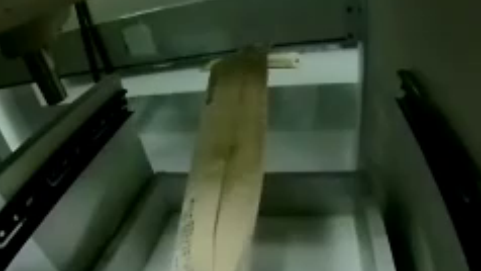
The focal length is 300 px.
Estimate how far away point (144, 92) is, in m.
0.572
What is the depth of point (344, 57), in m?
0.531
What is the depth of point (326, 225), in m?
0.330
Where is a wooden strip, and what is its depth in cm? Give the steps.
Location: (227, 166)
Edge pixels: (178, 245), (247, 248)
Apparent size = √((247 − 178)² + (248 − 245)²) = 69 px
Real size ≈ 2.6 cm
Distance from the camera = focal length × real size / apparent size = 300 × 2.6 / 69 = 11.3 cm
